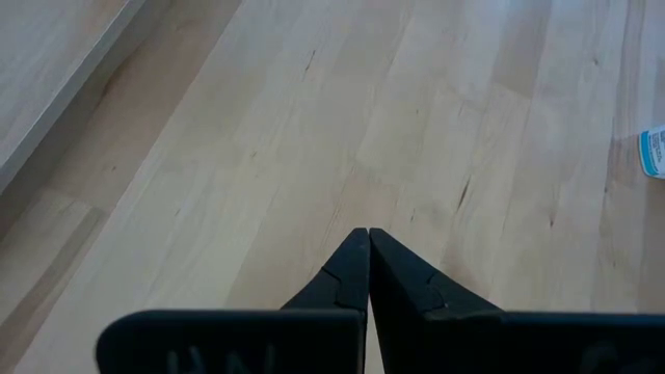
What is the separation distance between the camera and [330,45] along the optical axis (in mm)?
296

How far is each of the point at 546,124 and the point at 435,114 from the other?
12.1 cm

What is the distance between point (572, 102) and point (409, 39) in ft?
0.605

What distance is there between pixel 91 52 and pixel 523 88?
36.3 cm

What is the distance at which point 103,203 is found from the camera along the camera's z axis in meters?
0.222

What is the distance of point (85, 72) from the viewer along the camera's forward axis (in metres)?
0.204

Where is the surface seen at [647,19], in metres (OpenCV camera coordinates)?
(0.381, -0.208, 0.407)

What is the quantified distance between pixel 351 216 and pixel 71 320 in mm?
192

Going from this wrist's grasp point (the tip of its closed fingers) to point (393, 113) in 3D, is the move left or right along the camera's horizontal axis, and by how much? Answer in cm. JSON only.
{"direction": "right", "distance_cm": 4.1}

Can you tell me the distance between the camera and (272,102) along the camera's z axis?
0.269 m

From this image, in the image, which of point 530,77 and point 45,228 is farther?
point 530,77

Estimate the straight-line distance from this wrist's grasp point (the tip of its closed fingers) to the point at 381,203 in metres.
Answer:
0.162

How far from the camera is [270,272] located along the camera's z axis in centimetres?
23.6

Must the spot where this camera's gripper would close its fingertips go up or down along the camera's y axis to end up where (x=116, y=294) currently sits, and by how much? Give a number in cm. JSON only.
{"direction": "down", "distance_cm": 4.7}

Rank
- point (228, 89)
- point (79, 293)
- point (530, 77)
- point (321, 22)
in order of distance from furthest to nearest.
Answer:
point (530, 77)
point (321, 22)
point (228, 89)
point (79, 293)

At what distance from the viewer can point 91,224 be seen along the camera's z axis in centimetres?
21.7

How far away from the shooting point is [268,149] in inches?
10.20

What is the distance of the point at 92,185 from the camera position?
22.3 centimetres

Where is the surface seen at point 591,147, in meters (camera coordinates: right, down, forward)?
(0.259, -0.044, 0.336)

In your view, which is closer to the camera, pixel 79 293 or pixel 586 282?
pixel 79 293

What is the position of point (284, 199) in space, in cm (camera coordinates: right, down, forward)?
(-3.8, 0.7, 25.2)

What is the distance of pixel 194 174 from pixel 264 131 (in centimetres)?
6.1

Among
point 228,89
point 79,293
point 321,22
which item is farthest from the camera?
point 321,22

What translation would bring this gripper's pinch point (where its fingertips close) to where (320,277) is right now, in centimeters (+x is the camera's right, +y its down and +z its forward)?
(-1.3, 0.0, -3.7)

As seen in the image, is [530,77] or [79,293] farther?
[530,77]

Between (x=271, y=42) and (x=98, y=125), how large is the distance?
14.6cm

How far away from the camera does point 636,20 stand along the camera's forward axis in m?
0.402
